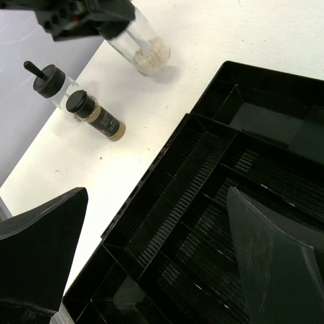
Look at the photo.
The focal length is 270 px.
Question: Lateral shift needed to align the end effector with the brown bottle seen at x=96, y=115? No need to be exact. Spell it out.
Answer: Left: one hundred eleven millimetres

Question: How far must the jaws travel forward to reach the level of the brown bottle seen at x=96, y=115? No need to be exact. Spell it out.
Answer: Two hundred fifty-five millimetres

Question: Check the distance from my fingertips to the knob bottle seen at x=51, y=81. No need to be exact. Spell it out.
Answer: Four hundred twenty-five millimetres

